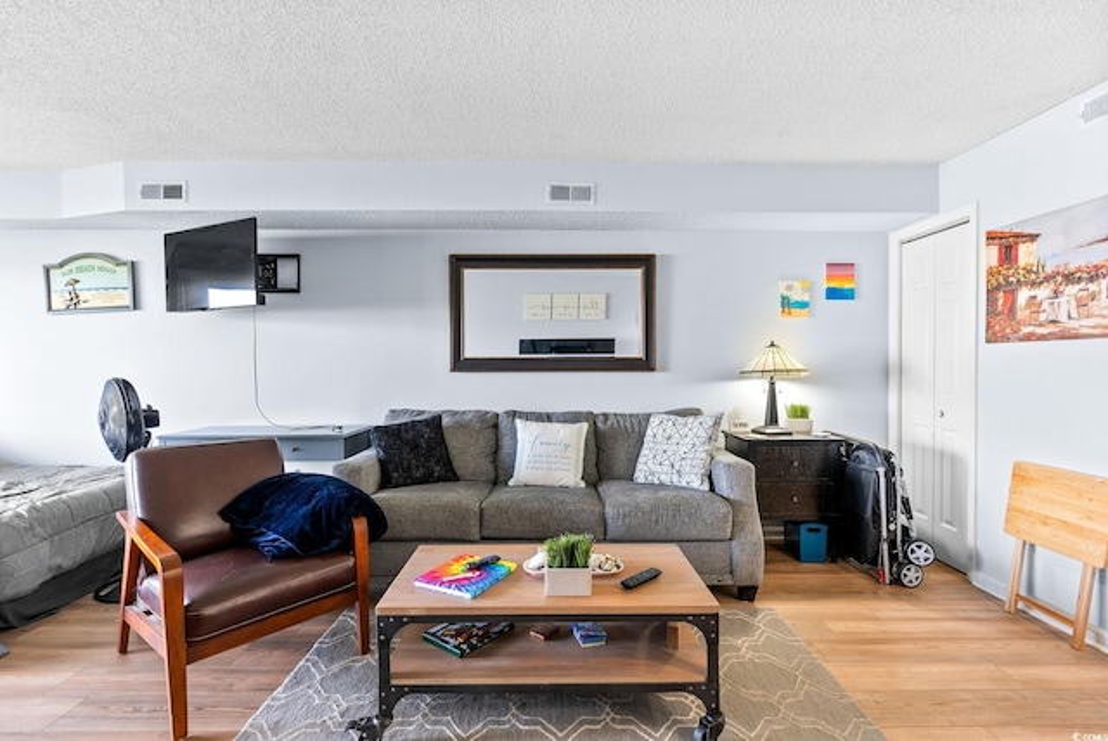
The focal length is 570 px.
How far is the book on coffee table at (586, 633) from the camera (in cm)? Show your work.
Edges: (572, 634), (607, 634)
Actual span across the line of sight ~ 12.3 cm
Span in the image = 607 - 572 = 35 px
Depth = focal length * actual span / span in the image = 570 * 12.3 / 35 = 200.3 cm
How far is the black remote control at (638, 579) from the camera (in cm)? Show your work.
Edges: (621, 586), (660, 570)
Actual span across the line of sight ~ 15.0 cm
Span in the image = sqrt((660 - 621)**2 + (586 - 570)**2) = 42 px
Depth = focal length * actual span / span in the image = 570 * 15.0 / 42 = 203.6 cm
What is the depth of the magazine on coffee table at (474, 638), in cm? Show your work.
Edges: (423, 632), (512, 630)
Actual span across the line of sight ~ 31.3 cm
Span in the image = sqrt((512 - 423)**2 + (632 - 630)**2) = 89 px
Depth = focal length * actual span / span in the image = 570 * 31.3 / 89 = 200.5 cm
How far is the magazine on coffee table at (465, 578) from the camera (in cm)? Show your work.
Edges: (413, 584), (516, 565)
Actual span across the line of sight ~ 36.6 cm
Span in the image = sqrt((516 - 413)**2 + (584 - 565)**2) = 105 px
Depth = focal length * actual span / span in the image = 570 * 36.6 / 105 = 198.7 cm
